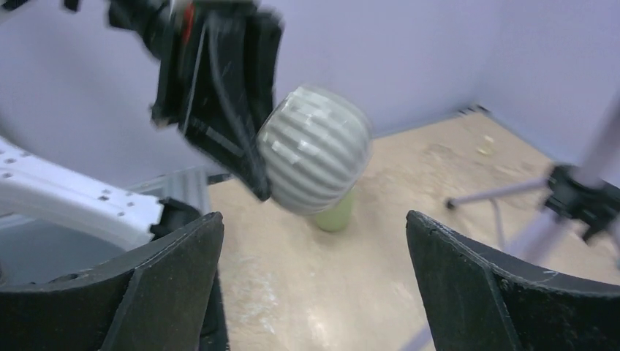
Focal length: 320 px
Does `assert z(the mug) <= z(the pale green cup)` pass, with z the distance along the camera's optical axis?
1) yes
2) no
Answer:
1) yes
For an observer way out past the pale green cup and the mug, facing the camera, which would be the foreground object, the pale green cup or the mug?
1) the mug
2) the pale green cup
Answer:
2) the pale green cup
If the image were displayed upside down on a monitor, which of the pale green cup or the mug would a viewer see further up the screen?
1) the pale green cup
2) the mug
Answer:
1) the pale green cup
